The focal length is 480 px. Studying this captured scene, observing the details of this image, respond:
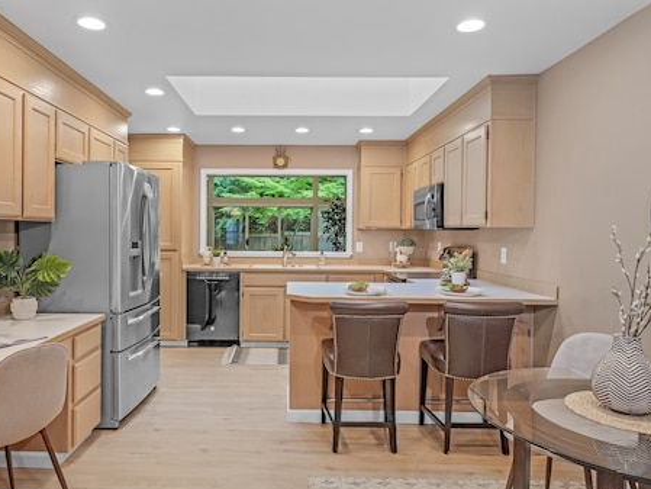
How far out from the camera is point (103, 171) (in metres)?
3.10

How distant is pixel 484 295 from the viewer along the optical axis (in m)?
3.42

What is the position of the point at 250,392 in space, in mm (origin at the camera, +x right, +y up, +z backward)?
(-640, -1241, -4039)

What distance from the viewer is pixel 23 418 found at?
1.96 metres

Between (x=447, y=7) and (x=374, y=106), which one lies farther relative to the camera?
(x=374, y=106)

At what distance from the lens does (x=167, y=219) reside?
5.37m

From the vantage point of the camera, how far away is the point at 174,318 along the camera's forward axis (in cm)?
543

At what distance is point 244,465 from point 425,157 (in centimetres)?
350

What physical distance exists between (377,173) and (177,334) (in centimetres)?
302

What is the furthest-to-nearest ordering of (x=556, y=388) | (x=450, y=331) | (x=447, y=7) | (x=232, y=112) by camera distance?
1. (x=232, y=112)
2. (x=450, y=331)
3. (x=447, y=7)
4. (x=556, y=388)

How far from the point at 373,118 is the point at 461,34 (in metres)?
1.96

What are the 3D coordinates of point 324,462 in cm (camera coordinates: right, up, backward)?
(-2, -129, -289)

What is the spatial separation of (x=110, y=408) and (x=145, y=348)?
54cm

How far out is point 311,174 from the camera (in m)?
6.28

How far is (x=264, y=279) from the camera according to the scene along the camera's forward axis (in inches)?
220

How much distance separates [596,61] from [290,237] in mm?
4140

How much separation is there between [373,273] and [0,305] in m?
3.74

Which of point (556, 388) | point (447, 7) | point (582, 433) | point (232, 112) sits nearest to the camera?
point (582, 433)

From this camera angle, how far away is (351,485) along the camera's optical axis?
8.62 feet

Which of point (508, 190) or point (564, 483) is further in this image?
point (508, 190)

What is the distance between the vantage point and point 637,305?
1.70 metres

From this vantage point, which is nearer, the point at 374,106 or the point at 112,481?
the point at 112,481

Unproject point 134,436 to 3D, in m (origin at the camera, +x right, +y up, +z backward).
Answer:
(-1.26, -1.25, -3.09)
